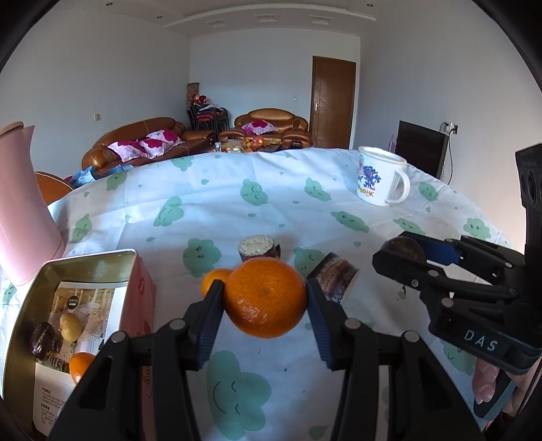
- I need the actual distance from point (272,149) to point (164,85), not the on-screen one.
- 271 cm
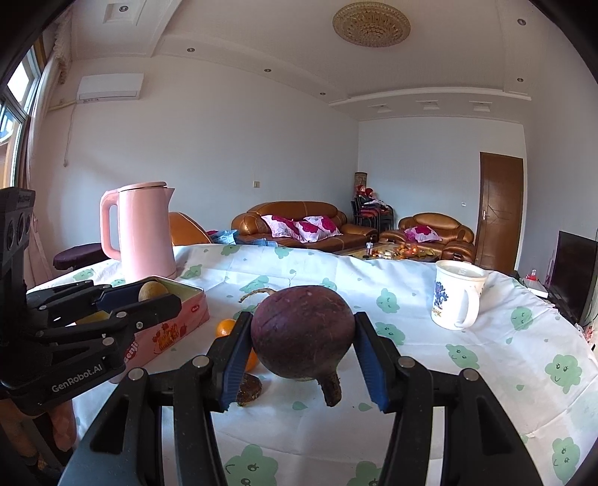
- I need the actual distance from point (239,72) to point (221,182), not the on-screen one.
- 169 cm
